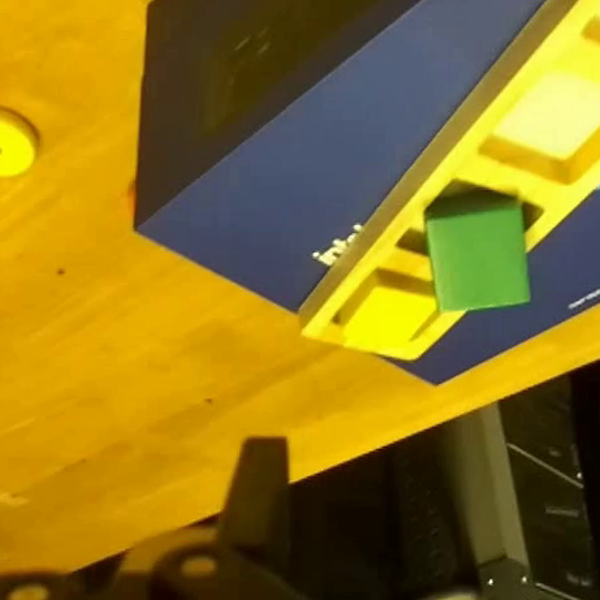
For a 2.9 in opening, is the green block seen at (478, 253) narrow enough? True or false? true
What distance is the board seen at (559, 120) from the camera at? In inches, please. roughly 11.7 in
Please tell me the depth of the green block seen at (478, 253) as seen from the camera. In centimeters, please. roughly 31.6 cm
